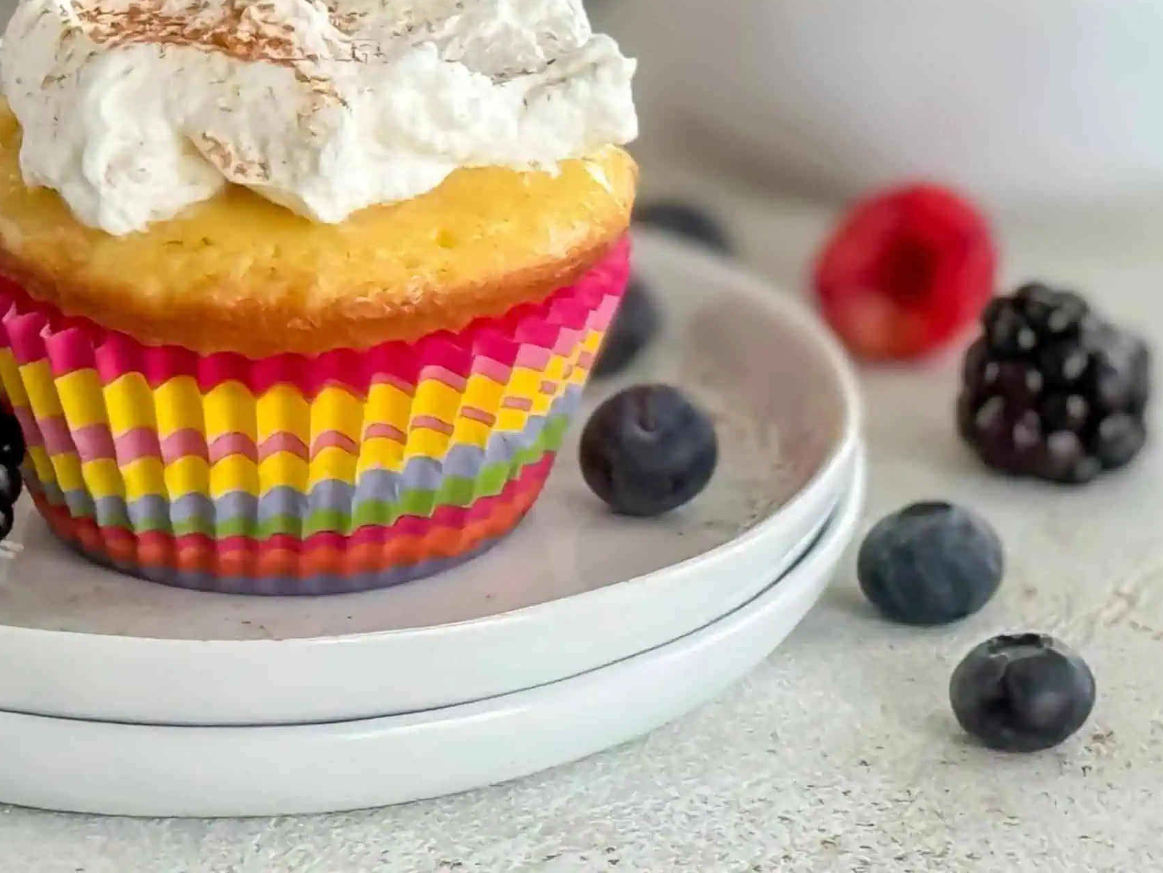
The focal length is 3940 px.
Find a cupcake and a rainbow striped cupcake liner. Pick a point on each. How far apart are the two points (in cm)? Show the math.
Cupcake: pixel (294, 235), depth ≈ 36.0 cm
Rainbow striped cupcake liner: pixel (283, 434), depth ≈ 36.9 cm
Difference in the image plane ≈ 1.9 cm
Depth difference = 36.9 - 36.0 = 0.9 cm
Distance = √(difference in the image plane² + depth difference²) = √(1.9² + 0.9²) = 2.1 cm
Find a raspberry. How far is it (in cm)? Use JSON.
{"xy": [905, 272], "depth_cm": 45.4}
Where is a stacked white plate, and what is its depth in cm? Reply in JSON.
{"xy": [182, 655], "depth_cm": 34.7}
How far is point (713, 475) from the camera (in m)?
0.396
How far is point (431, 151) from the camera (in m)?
0.361
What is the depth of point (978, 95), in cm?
46.9
